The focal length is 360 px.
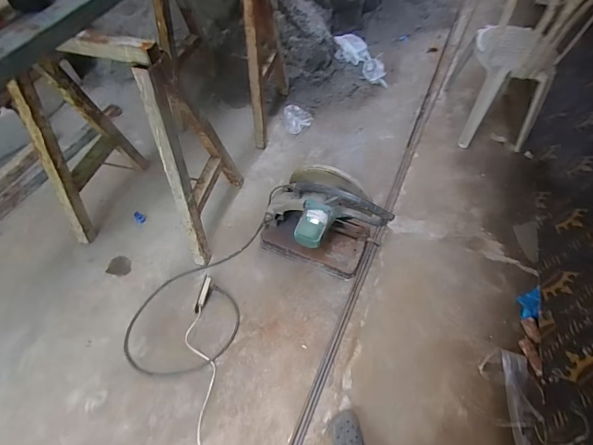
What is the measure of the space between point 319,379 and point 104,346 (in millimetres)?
812

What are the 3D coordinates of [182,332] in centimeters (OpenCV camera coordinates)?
(-42.4, 41.8, 140.3)

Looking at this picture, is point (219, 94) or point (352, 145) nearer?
point (352, 145)

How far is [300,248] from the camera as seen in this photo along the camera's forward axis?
4.966 ft

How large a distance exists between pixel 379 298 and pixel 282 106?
1.217 meters

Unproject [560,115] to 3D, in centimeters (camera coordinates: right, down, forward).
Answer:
(145.7, -59.4, 184.2)

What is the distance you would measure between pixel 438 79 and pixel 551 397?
1.840m

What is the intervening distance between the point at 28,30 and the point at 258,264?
1.011 m

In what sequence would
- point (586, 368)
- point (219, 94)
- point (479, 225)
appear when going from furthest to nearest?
point (219, 94)
point (479, 225)
point (586, 368)

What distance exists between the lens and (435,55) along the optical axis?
2.343 metres

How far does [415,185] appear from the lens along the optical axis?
68.92 inches

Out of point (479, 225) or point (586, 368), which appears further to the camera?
point (479, 225)

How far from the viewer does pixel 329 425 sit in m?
1.217

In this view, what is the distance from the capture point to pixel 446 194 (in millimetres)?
1706

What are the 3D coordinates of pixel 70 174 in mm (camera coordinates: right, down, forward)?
(-845, -182, 1439)

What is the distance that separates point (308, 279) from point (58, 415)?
971mm

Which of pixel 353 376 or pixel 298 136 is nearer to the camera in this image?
pixel 353 376

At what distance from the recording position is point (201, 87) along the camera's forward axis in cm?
214.7

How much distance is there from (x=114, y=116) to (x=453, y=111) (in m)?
1.901

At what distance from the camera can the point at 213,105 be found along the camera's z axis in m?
2.081

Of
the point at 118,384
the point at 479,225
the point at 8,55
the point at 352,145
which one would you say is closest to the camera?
the point at 8,55

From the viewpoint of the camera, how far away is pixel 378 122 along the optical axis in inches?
80.68

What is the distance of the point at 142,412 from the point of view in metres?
1.292
